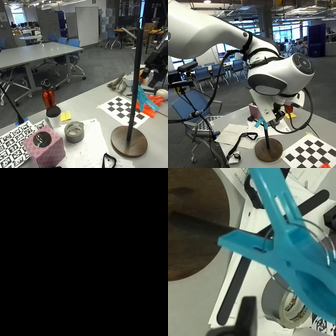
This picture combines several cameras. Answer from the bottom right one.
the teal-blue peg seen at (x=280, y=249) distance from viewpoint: 19cm
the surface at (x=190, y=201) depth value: 41cm
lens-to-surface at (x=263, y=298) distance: 56cm
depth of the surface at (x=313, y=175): 57cm
